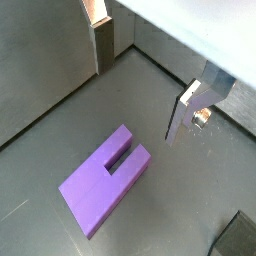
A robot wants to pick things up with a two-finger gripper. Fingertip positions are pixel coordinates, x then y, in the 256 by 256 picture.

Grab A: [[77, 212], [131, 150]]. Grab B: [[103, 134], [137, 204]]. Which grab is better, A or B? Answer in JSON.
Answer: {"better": "B", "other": "too_narrow"}

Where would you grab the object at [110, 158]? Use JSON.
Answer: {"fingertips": [[89, 152], [129, 207]]}

